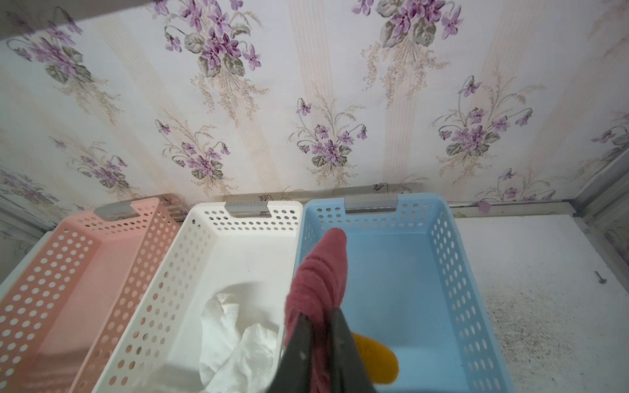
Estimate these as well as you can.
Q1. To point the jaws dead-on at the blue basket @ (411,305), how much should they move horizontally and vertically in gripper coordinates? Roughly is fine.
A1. right 5 inches; down 7 inches

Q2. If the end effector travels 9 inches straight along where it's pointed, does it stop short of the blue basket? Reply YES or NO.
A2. NO

